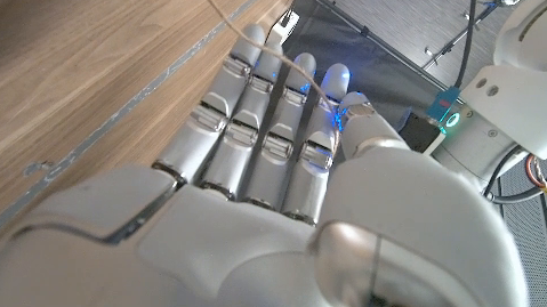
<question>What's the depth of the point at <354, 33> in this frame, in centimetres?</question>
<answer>I'd say 98.9cm.</answer>
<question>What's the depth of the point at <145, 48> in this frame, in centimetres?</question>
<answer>I'd say 27.8cm.</answer>
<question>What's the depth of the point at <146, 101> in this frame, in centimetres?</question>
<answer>I'd say 34.9cm.</answer>
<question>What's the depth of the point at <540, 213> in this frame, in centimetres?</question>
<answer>I'd say 137.4cm.</answer>
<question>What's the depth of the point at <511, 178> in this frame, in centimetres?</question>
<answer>I'd say 161.4cm.</answer>
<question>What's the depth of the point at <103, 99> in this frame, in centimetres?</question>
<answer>I'd say 26.5cm.</answer>
